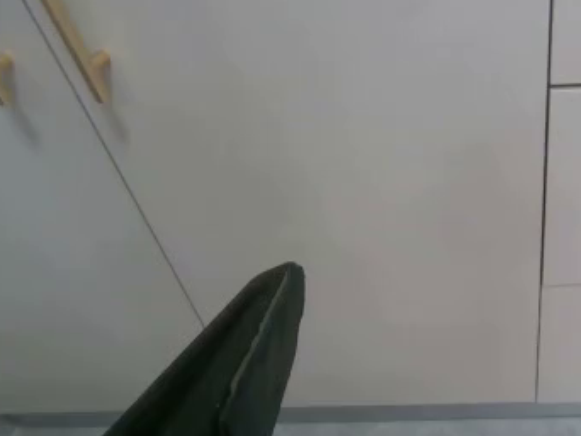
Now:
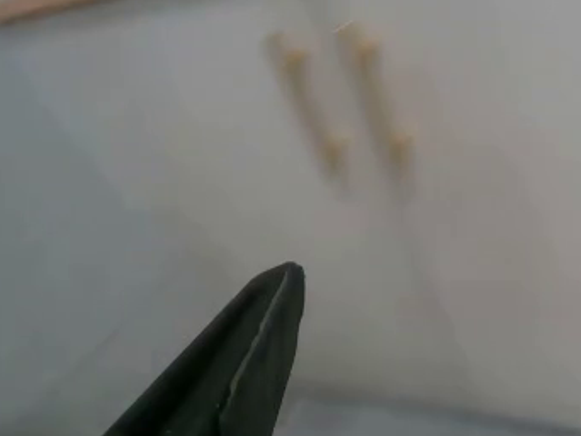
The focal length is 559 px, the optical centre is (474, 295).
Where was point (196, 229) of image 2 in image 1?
out of view
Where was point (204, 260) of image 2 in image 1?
out of view
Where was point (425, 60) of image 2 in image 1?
out of view
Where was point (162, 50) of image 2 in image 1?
out of view
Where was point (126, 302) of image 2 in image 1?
out of view
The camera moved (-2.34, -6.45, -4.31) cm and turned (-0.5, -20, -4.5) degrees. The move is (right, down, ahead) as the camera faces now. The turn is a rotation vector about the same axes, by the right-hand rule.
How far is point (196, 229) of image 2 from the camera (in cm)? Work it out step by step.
In image 1: out of view, so can't triangulate
Depth ~ 76.6 cm
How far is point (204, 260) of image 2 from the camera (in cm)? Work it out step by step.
In image 1: out of view, so can't triangulate
Depth ~ 81.8 cm
